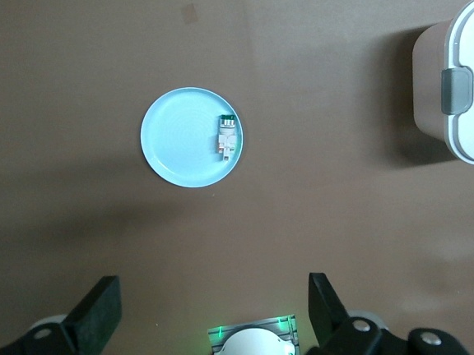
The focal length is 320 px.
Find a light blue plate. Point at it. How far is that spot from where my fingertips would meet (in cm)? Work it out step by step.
Where the fingertips would meet: at (216, 281), depth ≈ 16.4 cm
Light blue plate: at (179, 129), depth ≈ 58.5 cm
Ahead = object depth - fingertip depth = 58.5 - 16.4 = 42.1 cm
Right of the fingertips ≈ -9.3 cm
Down from the fingertips ≈ -12.1 cm
Distance = sqrt(ahead^2 + right^2 + down^2) = sqrt(42.1^2 + (-9.3)^2 + (-12.1)^2) = 44.8 cm
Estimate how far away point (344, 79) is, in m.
0.58
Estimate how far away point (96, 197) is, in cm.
61.4
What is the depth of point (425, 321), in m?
0.72
